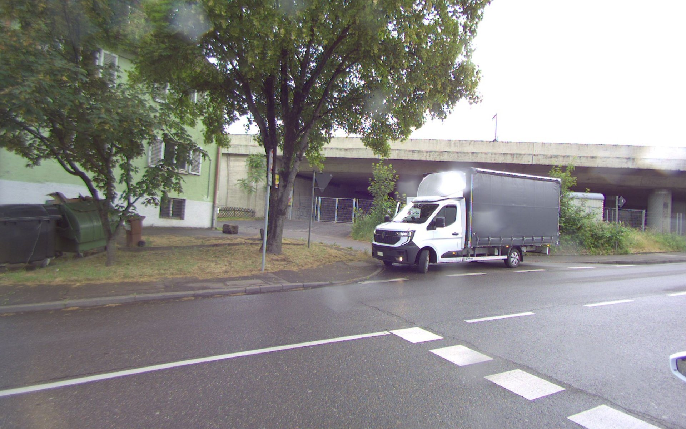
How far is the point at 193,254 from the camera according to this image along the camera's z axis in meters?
10.4

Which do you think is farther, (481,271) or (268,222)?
(268,222)

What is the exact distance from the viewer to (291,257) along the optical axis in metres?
10.8

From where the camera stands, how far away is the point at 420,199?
38.3 ft

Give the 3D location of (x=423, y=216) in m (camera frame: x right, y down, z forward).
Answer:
(2.34, 0.00, 10.62)

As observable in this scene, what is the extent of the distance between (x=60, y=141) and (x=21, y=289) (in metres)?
3.56

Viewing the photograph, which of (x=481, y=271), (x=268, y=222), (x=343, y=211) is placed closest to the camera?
(x=481, y=271)

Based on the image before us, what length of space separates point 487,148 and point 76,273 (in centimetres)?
2851

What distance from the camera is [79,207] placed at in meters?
8.92

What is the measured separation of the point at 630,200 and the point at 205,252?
170 ft

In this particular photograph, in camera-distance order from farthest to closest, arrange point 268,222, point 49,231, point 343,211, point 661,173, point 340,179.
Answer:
point 343,211
point 340,179
point 661,173
point 268,222
point 49,231

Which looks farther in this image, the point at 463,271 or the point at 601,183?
the point at 601,183

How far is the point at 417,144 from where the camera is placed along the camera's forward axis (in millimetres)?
29875

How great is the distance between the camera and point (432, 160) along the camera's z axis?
31356 mm

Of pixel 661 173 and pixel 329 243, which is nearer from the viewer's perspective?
pixel 329 243

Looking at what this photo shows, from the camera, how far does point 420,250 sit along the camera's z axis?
10.6 m

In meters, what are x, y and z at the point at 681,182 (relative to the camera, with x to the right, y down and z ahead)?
(28.13, -2.80, 29.41)

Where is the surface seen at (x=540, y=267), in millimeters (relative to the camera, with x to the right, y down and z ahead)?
(6430, 1614, 11636)

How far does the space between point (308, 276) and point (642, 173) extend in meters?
33.9

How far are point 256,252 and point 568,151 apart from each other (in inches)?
1089

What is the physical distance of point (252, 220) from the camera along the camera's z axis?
25849 millimetres

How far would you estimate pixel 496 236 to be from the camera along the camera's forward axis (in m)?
12.0

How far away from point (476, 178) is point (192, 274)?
29.0 feet
